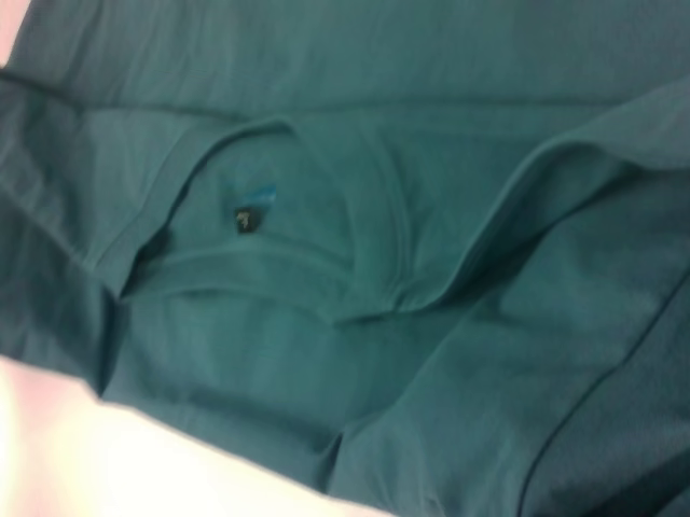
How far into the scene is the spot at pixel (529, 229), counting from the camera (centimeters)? roughly 25.9cm
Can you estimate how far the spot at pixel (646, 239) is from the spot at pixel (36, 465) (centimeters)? roughly 42.8cm
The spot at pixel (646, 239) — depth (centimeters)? roughly 23.3cm
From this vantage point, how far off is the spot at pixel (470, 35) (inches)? roughly 11.3in
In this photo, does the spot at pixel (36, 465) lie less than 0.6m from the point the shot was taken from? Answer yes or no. yes
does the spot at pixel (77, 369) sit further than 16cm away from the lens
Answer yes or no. yes
